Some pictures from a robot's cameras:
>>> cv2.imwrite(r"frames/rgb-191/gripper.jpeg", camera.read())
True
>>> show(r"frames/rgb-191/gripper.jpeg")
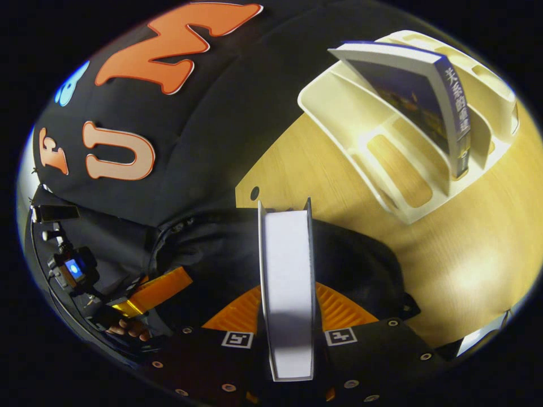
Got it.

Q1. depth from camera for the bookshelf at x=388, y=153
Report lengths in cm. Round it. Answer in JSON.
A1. {"value_cm": 28}

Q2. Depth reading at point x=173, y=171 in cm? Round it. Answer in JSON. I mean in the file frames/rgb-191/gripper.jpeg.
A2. {"value_cm": 60}

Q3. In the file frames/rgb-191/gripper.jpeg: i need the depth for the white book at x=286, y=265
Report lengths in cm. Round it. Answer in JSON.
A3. {"value_cm": 12}

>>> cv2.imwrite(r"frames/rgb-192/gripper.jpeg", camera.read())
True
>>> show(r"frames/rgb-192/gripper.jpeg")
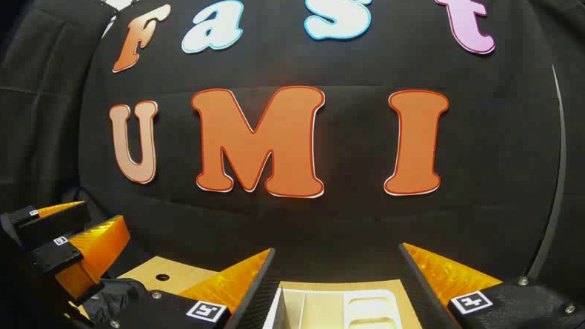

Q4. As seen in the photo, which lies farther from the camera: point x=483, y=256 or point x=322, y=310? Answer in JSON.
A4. {"value": "point x=483, y=256"}

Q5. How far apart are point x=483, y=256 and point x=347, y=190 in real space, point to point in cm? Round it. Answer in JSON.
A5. {"value_cm": 60}

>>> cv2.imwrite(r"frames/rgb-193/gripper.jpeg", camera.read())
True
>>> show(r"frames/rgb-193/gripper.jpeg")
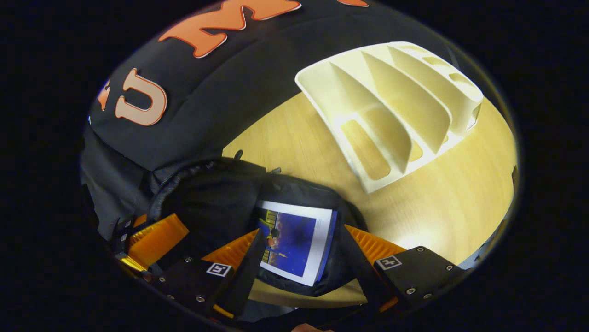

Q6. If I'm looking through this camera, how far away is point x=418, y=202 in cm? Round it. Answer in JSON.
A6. {"value_cm": 19}

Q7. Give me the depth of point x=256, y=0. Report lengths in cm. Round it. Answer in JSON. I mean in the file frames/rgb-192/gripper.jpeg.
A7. {"value_cm": 61}

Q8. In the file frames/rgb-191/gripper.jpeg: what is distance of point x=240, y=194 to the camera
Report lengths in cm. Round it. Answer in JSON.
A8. {"value_cm": 75}

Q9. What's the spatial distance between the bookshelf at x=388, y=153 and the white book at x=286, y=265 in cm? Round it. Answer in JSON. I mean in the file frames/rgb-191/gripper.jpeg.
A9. {"value_cm": 31}

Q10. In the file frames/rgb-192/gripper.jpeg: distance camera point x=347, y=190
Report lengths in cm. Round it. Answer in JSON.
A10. {"value_cm": 60}

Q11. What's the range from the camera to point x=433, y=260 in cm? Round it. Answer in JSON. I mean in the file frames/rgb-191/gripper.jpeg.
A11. {"value_cm": 18}

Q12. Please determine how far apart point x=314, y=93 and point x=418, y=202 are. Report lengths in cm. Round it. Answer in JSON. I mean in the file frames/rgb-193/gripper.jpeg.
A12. {"value_cm": 30}

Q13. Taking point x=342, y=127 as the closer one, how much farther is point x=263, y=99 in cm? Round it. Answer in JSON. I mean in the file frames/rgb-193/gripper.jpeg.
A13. {"value_cm": 16}

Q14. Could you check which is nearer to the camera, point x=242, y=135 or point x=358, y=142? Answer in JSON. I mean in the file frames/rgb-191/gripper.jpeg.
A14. {"value": "point x=358, y=142"}

